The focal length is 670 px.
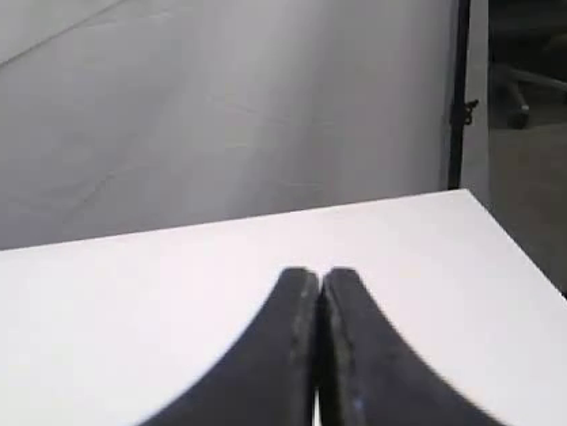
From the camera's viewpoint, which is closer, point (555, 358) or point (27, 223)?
point (555, 358)

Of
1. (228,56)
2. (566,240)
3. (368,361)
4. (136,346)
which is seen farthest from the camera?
(566,240)

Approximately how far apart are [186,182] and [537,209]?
1.79 meters

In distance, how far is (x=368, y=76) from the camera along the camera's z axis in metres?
1.16

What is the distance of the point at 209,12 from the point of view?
102.6 cm

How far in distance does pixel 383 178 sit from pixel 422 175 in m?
0.09

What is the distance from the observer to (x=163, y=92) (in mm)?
1061

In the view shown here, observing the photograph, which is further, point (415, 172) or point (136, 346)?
point (415, 172)

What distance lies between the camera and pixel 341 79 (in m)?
1.15

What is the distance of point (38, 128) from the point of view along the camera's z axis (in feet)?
3.38

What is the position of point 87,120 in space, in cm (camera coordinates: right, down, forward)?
(-30.4, -14.5, 104.7)

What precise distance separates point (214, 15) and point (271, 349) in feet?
3.29

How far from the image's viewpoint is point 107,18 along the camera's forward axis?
0.98 meters

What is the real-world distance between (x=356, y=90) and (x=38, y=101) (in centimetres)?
52.0

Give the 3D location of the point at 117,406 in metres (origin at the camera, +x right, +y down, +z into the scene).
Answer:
(-0.113, 0.131, 0.474)

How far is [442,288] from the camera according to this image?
0.56 meters

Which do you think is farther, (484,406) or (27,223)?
(27,223)

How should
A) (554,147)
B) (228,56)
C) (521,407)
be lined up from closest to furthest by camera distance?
(521,407)
(228,56)
(554,147)

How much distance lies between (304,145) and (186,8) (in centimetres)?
31.5

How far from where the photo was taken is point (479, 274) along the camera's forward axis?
1.870 feet

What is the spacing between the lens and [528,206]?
8.360 feet

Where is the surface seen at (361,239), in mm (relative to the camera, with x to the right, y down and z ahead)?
(75, 25, 645)

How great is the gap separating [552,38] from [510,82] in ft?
1.43
